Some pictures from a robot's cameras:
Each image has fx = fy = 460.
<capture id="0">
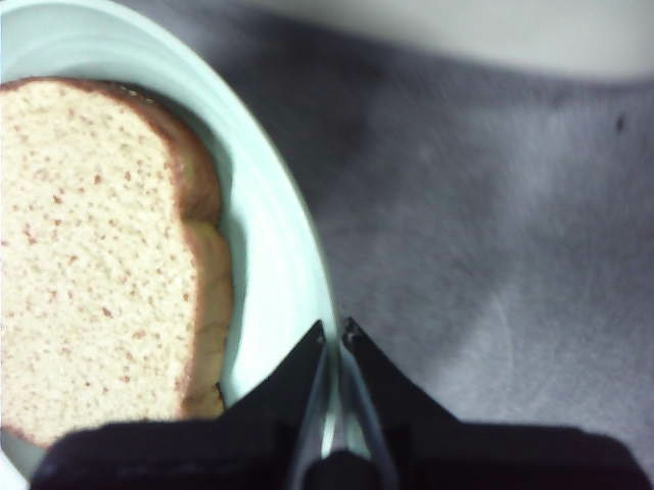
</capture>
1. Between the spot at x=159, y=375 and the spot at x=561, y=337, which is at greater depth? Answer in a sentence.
Comparing the spot at x=561, y=337 and the spot at x=159, y=375, the more distant object is the spot at x=561, y=337.
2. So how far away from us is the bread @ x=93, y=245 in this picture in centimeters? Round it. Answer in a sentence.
From the viewpoint of this photo, the bread @ x=93, y=245 is 16 cm away.
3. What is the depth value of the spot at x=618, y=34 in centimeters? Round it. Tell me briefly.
The spot at x=618, y=34 is at a depth of 17 cm.
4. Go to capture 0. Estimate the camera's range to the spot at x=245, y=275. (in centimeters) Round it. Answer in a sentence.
Seen from the camera, the spot at x=245, y=275 lies at a depth of 15 cm.
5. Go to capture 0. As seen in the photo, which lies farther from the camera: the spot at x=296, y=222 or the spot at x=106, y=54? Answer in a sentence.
Of the spot at x=296, y=222 and the spot at x=106, y=54, the one farther from the camera is the spot at x=106, y=54.
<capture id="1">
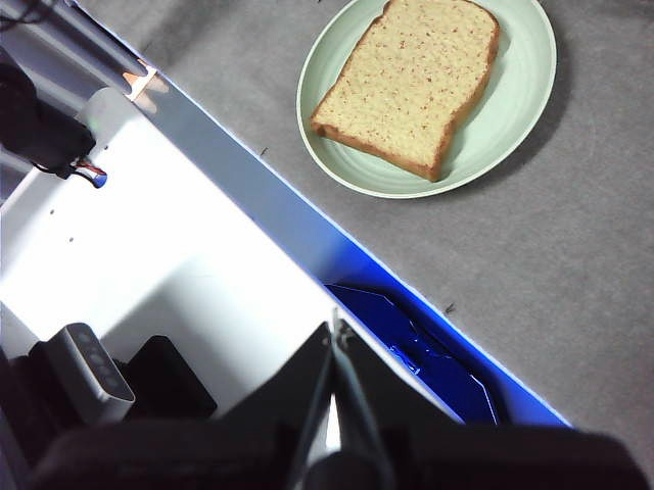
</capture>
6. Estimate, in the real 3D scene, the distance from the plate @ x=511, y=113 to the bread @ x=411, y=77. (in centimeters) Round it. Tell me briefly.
Straight-line distance, the plate @ x=511, y=113 to the bread @ x=411, y=77: 8 cm.
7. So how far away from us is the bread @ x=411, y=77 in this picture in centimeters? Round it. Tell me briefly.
The camera is separated from the bread @ x=411, y=77 by 36 cm.
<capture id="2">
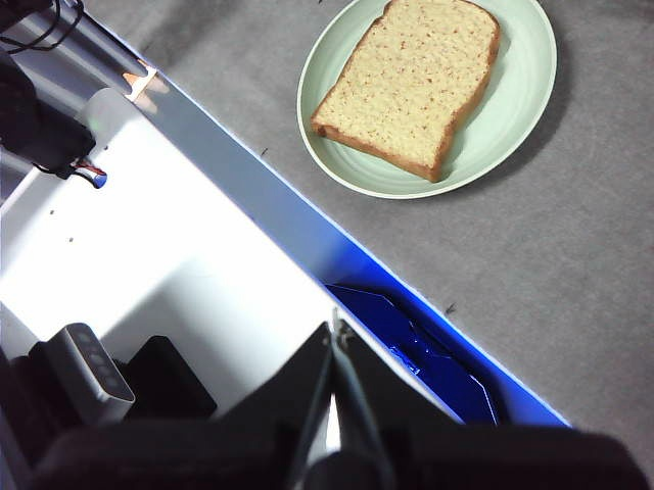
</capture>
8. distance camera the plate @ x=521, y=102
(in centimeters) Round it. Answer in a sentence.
From where the picture was taken, the plate @ x=521, y=102 is about 34 cm away.
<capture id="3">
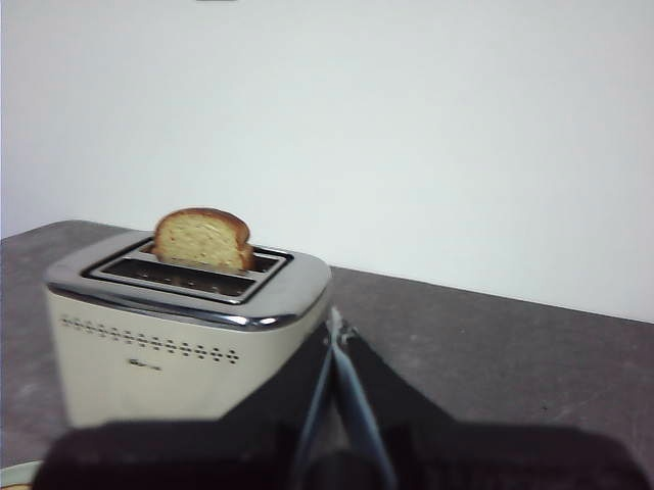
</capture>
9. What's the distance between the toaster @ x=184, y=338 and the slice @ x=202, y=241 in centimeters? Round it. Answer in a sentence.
Taking depth into account, the toaster @ x=184, y=338 and the slice @ x=202, y=241 are 12 cm apart.
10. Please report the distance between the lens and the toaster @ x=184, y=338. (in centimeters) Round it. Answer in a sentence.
The distance between the lens and the toaster @ x=184, y=338 is 37 cm.
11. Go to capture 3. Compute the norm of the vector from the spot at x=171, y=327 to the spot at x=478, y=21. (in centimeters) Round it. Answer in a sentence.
From the spot at x=171, y=327 to the spot at x=478, y=21 it is 61 cm.
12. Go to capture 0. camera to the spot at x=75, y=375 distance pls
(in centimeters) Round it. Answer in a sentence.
The camera's distance to the spot at x=75, y=375 comes out to 17 cm.
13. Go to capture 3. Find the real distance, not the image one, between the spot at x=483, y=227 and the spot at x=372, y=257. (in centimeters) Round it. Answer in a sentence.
A straight line from the spot at x=483, y=227 to the spot at x=372, y=257 would be 21 cm long.
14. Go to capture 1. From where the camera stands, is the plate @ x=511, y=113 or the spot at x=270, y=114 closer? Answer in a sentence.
The plate @ x=511, y=113 and the spot at x=270, y=114 differ in depth, and the closer of them is the plate @ x=511, y=113.
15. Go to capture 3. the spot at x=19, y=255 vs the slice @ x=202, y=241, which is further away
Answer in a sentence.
Of the spot at x=19, y=255 and the slice @ x=202, y=241, the one farther from the camera is the spot at x=19, y=255.
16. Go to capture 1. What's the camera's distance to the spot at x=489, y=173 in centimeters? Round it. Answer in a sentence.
The spot at x=489, y=173 has a depth from the camera of 34 cm.
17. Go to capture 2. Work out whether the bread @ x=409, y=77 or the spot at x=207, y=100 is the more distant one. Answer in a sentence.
Between the bread @ x=409, y=77 and the spot at x=207, y=100, the greater distance from the camera belongs to the spot at x=207, y=100.
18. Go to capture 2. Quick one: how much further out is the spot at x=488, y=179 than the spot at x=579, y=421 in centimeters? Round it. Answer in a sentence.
With the spot at x=579, y=421 set to zero depth, the spot at x=488, y=179 sits at 6 cm.
